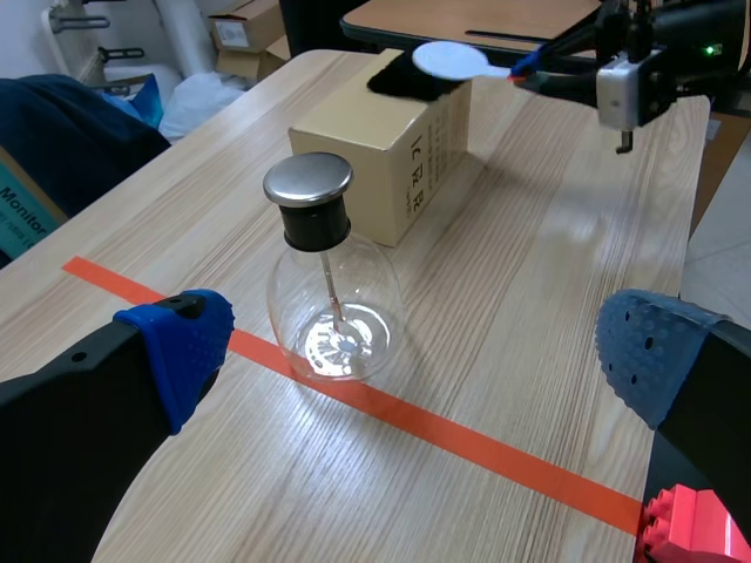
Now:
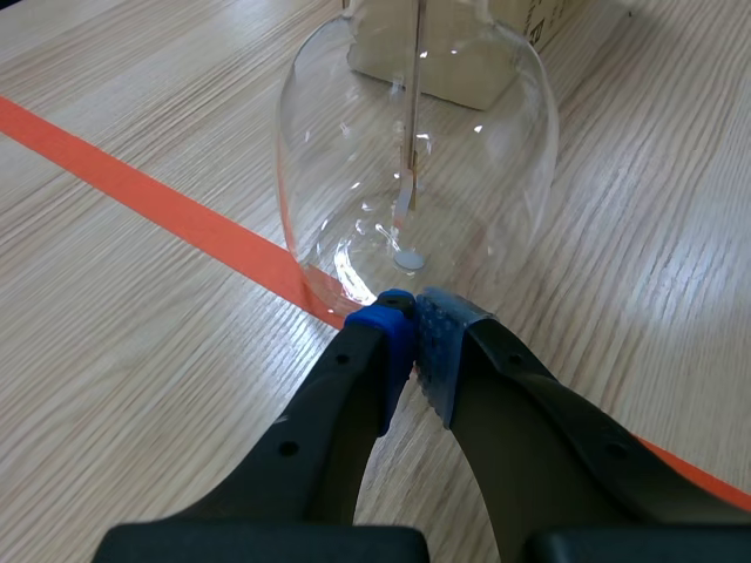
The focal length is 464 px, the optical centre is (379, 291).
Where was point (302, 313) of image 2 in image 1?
[291, 381]
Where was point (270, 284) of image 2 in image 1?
[273, 367]
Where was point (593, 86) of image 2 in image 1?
[457, 223]
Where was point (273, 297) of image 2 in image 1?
[275, 373]
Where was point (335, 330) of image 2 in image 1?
[308, 388]
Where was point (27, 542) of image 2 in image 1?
[167, 504]
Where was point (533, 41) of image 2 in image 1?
[417, 203]
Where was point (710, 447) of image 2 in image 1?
[495, 426]
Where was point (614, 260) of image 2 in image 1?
[458, 334]
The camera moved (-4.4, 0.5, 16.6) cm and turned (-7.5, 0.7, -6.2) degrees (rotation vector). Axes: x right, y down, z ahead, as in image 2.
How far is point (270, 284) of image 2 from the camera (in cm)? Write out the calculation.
Match in image 1: (273, 367)
Lens distortion: small
With the camera's turn undone = (273, 367) rotated by (7.5, -0.7, 6.2) degrees = (264, 294)
Shift in y = 294 - 284 = 10 px
Pixels from centre = 294 - 291 = 3 px
Depth = (focal length * move down - pixels from centre * move ahead) / shift = (464 * 0.5 - 3 * 16.6) / 10 = (232 - 49.8) / 10 = 182.2 / 10 = 18.2 cm
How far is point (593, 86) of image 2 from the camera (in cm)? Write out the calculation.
Match in image 1: (457, 223)
Lens distortion: small
With the camera's turn undone = (457, 223) rotated by (7.5, -0.7, 6.2) degrees = (464, 169)
Shift in x = 464 - 593 = -129 px
Pixels from centre = 464 - 379 = 85 px
Depth = (focal length * move right - pixels from centre * move ahead) / shift = (464 * (-4.4) - 85 * 16.6) / (-129) = (-2041.6 - 1411) / (-129) = -3452.6 / (-129) = 26.8 cm
